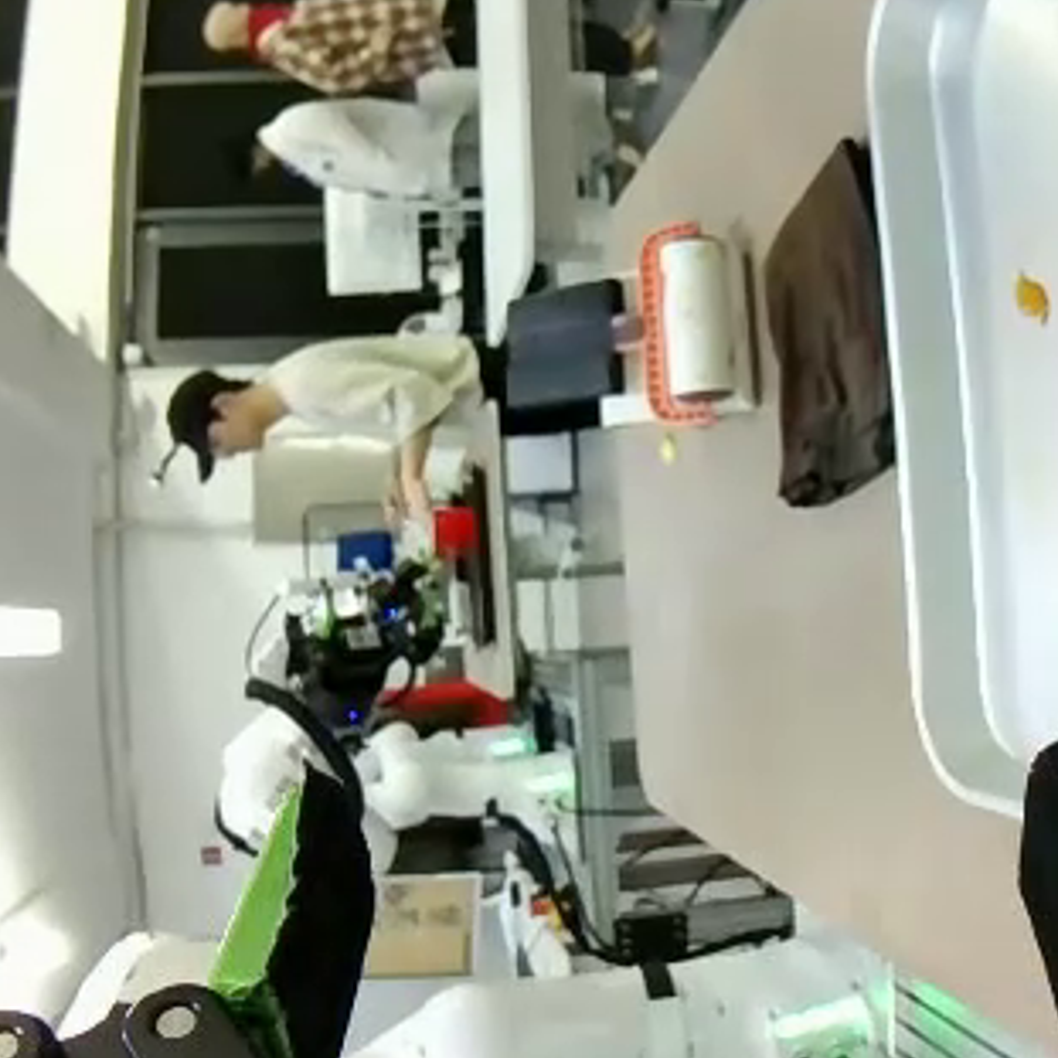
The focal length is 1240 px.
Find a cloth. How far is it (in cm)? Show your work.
Position in the image: (821, 270)
Edge pixels: (814, 181), (840, 496)
Size in pixels = √((840 − 814)² + (496 − 181)²) = 316 px
Actual size ≈ 17.9 cm
Depth = focal length × actual size / size in pixels = 1240 × 17.9 / 316 = 70.2 cm
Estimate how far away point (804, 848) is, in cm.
75.5
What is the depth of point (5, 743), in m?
3.819
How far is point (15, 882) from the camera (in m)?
3.691
